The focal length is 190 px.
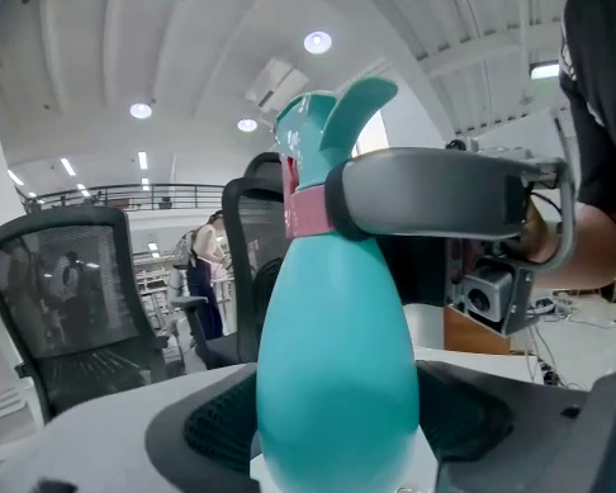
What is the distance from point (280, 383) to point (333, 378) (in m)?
0.03

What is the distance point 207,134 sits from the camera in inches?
201.69

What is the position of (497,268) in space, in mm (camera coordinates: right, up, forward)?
(118, -10, 85)

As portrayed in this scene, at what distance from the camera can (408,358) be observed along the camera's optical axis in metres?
0.07

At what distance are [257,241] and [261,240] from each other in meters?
0.02

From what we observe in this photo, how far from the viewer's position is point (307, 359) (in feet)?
0.23

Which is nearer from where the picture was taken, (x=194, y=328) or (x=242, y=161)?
(x=194, y=328)

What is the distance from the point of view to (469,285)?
9.6 centimetres

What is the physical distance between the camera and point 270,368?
0.254ft

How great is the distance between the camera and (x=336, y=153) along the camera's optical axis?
90 millimetres

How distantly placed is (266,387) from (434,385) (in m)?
0.08

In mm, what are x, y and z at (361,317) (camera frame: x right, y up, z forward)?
(21, -29, 71)

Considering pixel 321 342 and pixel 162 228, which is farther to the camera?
pixel 162 228

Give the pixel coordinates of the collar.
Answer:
(307,211)

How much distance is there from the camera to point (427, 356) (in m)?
0.40

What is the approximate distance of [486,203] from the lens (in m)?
0.04

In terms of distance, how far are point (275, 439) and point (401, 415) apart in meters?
0.06

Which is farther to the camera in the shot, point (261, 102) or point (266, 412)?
point (261, 102)
